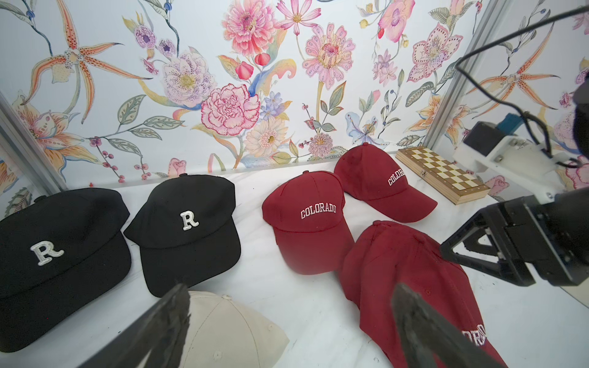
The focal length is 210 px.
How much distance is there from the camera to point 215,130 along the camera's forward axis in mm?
570

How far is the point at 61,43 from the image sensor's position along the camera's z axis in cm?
39.1

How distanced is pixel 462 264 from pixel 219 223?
0.39 metres

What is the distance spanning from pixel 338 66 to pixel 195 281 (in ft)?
1.95

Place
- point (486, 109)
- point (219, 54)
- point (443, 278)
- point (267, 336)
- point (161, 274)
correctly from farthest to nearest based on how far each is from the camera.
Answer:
point (486, 109), point (219, 54), point (161, 274), point (443, 278), point (267, 336)

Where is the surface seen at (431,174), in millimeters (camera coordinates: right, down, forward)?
(415, -13, 613)

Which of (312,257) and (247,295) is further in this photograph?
(312,257)

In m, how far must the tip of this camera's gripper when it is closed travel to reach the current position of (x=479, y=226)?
0.21

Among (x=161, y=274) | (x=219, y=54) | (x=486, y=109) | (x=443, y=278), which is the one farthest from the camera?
(x=486, y=109)

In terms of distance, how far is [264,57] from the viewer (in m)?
0.52

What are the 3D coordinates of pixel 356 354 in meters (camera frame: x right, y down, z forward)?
(0.093, 0.236, 0.296)

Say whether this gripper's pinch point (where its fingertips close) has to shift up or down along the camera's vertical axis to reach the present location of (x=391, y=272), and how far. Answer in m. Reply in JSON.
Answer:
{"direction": "down", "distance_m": 0.071}

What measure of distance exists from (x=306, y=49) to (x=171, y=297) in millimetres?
585

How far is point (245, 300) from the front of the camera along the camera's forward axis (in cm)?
34.0

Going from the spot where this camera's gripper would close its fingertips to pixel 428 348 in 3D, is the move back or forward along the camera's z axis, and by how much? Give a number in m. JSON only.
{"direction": "back", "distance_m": 0.020}

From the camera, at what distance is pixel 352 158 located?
576 millimetres

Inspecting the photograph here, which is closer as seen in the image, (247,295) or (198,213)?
(247,295)

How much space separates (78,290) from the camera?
0.32m

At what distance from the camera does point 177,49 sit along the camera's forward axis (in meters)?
0.45

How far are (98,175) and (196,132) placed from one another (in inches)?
10.63

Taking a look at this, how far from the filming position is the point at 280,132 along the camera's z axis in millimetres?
632

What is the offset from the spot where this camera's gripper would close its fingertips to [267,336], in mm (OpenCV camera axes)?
(-28, 121, 145)

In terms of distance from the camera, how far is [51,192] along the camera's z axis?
19.50 inches

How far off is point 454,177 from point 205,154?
0.73 metres

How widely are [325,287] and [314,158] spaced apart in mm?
434

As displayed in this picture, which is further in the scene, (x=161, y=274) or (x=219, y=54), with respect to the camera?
(x=219, y=54)

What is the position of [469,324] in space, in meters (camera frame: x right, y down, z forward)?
(0.214, 0.163, 0.247)
